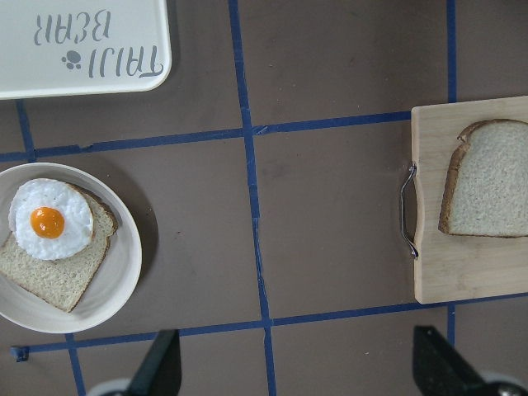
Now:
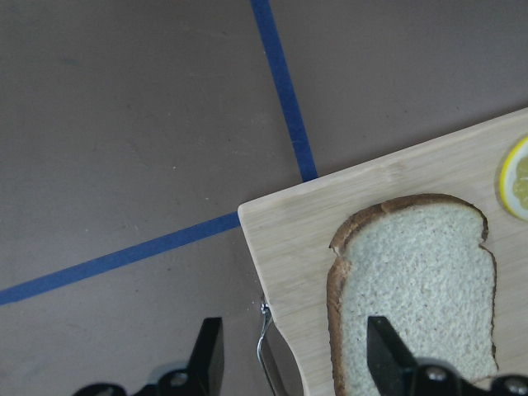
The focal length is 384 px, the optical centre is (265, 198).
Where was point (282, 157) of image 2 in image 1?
[441, 87]
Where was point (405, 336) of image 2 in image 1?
[487, 196]
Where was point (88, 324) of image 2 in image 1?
[316, 155]
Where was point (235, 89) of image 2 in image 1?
[428, 46]
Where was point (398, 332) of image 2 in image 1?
[484, 193]
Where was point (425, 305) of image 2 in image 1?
[502, 181]
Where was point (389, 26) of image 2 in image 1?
[510, 32]
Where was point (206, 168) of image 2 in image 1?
[402, 83]
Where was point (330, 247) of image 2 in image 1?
[458, 137]
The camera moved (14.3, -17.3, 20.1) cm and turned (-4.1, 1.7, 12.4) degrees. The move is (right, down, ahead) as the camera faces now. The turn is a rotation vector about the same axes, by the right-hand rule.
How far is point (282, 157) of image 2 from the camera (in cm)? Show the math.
Same point in image 1: (441, 87)
Lens distortion: small
Corrected for the turn = (441, 87) rotated by (4.1, -1.7, -12.4) degrees = (401, 23)
Shift in y = 23 - 157 = -134 px
Pixels from centre = 23 - 198 = -175 px
Depth = (focal length × move down - pixels from centre × move ahead) / shift = (384 × (-17.3) - (-175) × 20.1) / (-134) = (-6643.2 - (-3517.5)) / (-134) = -3125.7 / (-134) = 23.3 cm
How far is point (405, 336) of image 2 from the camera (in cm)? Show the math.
Same point in image 1: (487, 196)
Lens distortion: small
Corrected for the turn = (487, 196) rotated by (4.1, -1.7, -12.4) degrees = (465, 123)
Shift in y = 123 - 336 = -213 px
Pixels from centre = 123 - 198 = -75 px
Depth = (focal length × move down - pixels from centre × move ahead) / shift = (384 × (-17.3) - (-75) × 20.1) / (-213) = (-6643.2 - (-1507.5)) / (-213) = -5135.7 / (-213) = 24.1 cm
